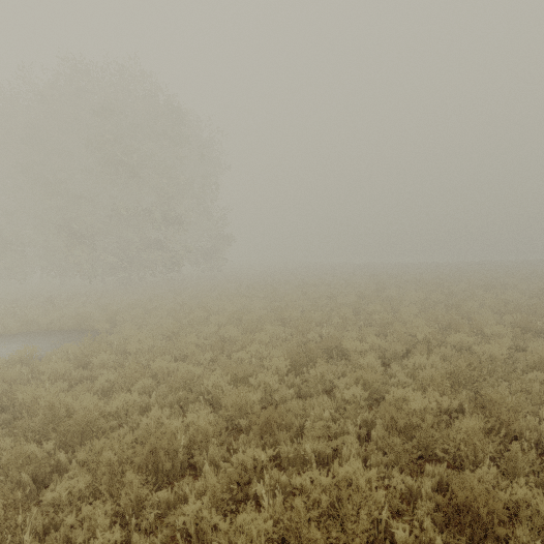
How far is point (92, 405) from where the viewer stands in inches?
222

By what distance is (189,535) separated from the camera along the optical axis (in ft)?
12.0

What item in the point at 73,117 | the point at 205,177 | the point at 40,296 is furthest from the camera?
the point at 205,177

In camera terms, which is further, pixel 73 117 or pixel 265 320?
pixel 73 117

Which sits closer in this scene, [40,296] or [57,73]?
[40,296]

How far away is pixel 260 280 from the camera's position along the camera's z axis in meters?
28.4

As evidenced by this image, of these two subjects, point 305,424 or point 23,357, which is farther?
point 23,357

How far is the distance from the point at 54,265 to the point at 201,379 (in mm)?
25331

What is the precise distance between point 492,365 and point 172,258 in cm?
2375

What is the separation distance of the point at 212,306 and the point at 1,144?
24230 millimetres

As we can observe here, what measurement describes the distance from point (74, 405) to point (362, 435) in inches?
190

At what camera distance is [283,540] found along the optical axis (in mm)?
3449

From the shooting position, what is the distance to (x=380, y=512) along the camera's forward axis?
133 inches

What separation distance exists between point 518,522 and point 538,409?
2.78 meters

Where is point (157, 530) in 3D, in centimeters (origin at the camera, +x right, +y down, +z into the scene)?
(-128, 291, 377)

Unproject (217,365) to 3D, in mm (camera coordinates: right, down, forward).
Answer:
(-1323, 2320, 8214)

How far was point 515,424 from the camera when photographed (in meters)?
4.35

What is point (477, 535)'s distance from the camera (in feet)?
10.2

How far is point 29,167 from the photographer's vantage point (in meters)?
23.6

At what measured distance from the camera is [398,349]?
8.08 m

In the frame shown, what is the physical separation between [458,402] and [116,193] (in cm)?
2930

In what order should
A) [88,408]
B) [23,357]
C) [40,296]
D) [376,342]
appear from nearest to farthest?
[88,408] < [376,342] < [23,357] < [40,296]
